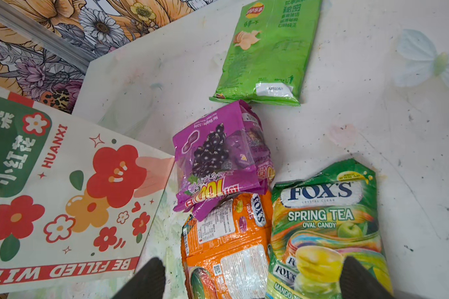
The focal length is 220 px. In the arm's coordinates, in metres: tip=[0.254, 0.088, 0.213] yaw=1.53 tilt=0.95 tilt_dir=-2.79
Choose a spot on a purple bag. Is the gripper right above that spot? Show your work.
Purple bag: pixel (223, 154)
Spot straight below the gripper: (325, 250)
Offset right in the image ≈ -0.117 m
Offset up in the image ≈ 0.112 m
Image right, in the arm's axes = (cos(yaw), sin(yaw)) = (cos(1.53), sin(1.53)) = (0.041, 0.999)
Image up, in the arm's axes = (-sin(yaw), cos(yaw)) = (-0.999, 0.041)
Move = offset right * image right + offset up * image up = -0.117 * (0.041, 0.999) + 0.112 * (-0.999, 0.041) = (-0.117, -0.112) m
Goal = tip + move = (0.254, 0.088) + (-0.117, -0.112) = (0.137, -0.024) m
Distance to move = sqrt((-0.117)^2 + (-0.112)^2) = 0.162 m
Lined up (within 0.02 m)? 0.162 >= 0.02, so no
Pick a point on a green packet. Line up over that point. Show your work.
Green packet: pixel (273, 36)
Spot straight below the gripper: (325, 250)
Offset right in the image ≈ -0.051 m
Offset up in the image ≈ 0.329 m
Image right, in the arm's axes = (cos(yaw), sin(yaw)) = (cos(1.53), sin(1.53)) = (0.041, 0.999)
Image up, in the arm's axes = (-sin(yaw), cos(yaw)) = (-0.999, 0.041)
Move = offset right * image right + offset up * image up = -0.051 * (0.041, 0.999) + 0.329 * (-0.999, 0.041) = (-0.331, -0.037) m
Goal = tip + move = (0.254, 0.088) + (-0.331, -0.037) = (-0.077, 0.051) m
Distance to move = sqrt((-0.331)^2 + (-0.037)^2) = 0.333 m
Lined up before moving (within 0.02 m)? 0.333 >= 0.02, so no
